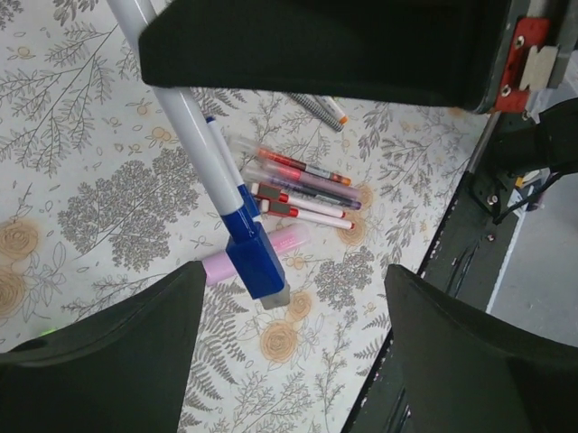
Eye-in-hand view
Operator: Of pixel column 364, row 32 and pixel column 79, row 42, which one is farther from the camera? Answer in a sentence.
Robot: Given pixel column 79, row 42 and pixel column 364, row 32, the farther one from the lens is pixel column 79, row 42.
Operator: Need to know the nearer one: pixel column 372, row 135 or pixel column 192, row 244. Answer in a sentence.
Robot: Of pixel column 192, row 244 and pixel column 372, row 135, the one nearer the lens is pixel column 192, row 244.
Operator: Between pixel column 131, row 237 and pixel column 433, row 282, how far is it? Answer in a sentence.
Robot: The estimated distance from pixel column 131, row 237 to pixel column 433, row 282 is 35.2 cm.
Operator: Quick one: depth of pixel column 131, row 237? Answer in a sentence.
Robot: The distance from the camera to pixel column 131, row 237 is 33.6 cm.
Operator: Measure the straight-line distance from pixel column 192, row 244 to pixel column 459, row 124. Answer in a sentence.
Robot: The 3D distance between pixel column 192, row 244 and pixel column 459, row 124 comes to 40.8 cm.
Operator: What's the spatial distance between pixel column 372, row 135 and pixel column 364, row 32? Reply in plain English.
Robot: Straight-line distance, pixel column 372, row 135 to pixel column 364, row 32: 38.3 cm.
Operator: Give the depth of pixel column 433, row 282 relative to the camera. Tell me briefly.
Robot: Pixel column 433, row 282 is at a depth of 47.9 cm.
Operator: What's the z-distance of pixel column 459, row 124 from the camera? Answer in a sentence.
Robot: The camera is separated from pixel column 459, row 124 by 54.1 cm.
